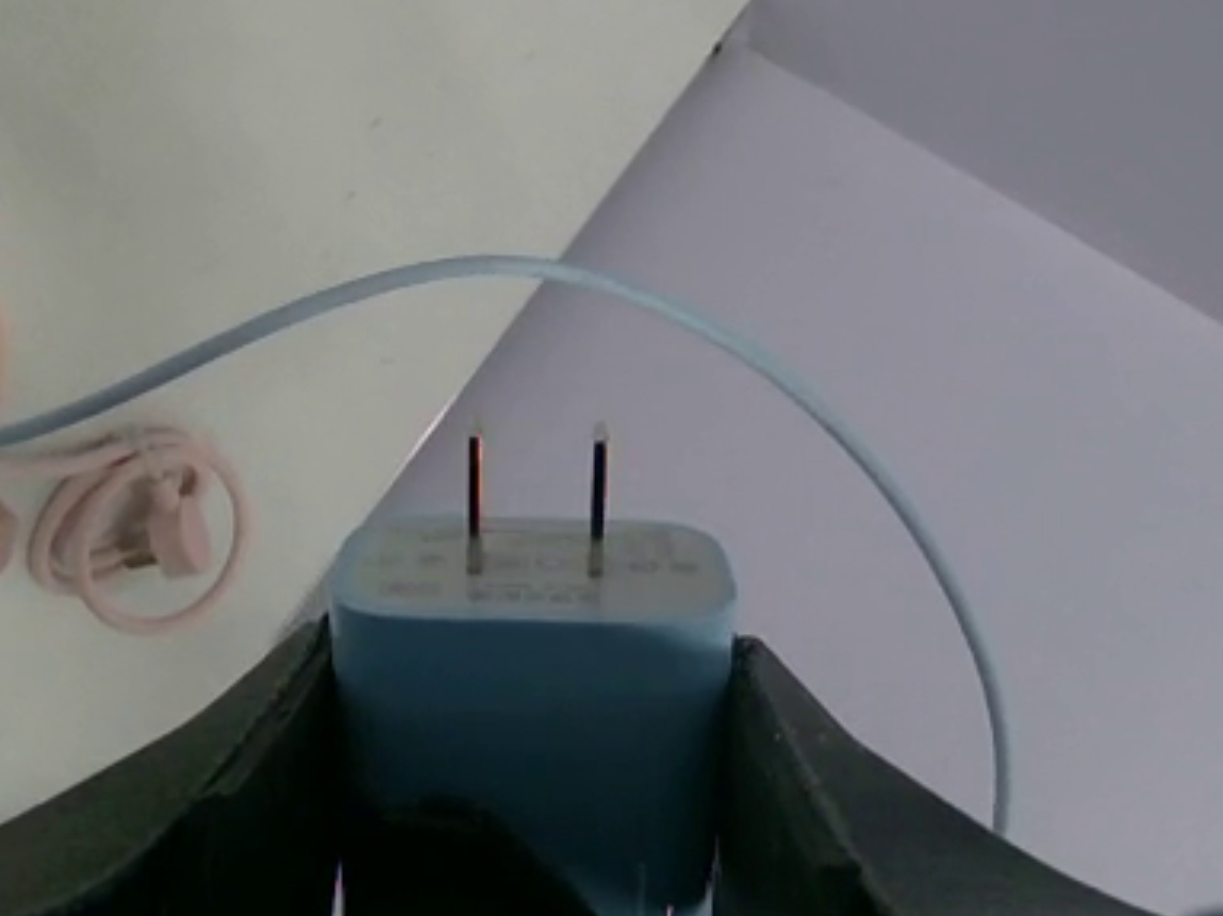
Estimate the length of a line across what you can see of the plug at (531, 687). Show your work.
Physical span ≈ 3.8 cm
Edge pixels: (337, 670), (722, 705)
Apparent span = √((722 - 337)² + (705 - 670)²) = 387 px
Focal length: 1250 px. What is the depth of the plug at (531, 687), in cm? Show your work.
Distance = focal length × physical span / apparent span = 1250 × 3.8 / 387 = 12.3 cm
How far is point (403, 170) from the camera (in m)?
0.596
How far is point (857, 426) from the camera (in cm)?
86.8
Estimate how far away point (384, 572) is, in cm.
12.9
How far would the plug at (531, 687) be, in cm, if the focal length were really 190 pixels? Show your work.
Distance = focal length × physical span / apparent span = 190 × 3.8 / 387 = 1.9 cm
